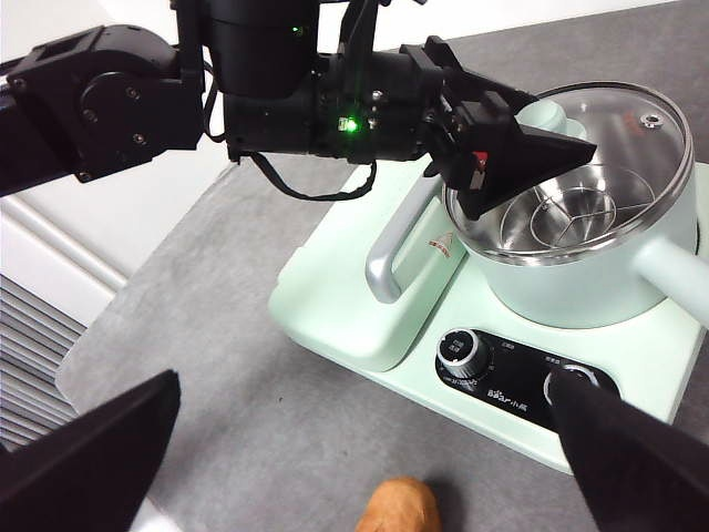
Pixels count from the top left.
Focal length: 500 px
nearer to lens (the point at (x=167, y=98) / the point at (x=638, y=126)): The point at (x=167, y=98).
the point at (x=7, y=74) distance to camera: 0.246 metres.
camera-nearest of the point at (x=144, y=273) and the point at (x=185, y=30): The point at (x=185, y=30).
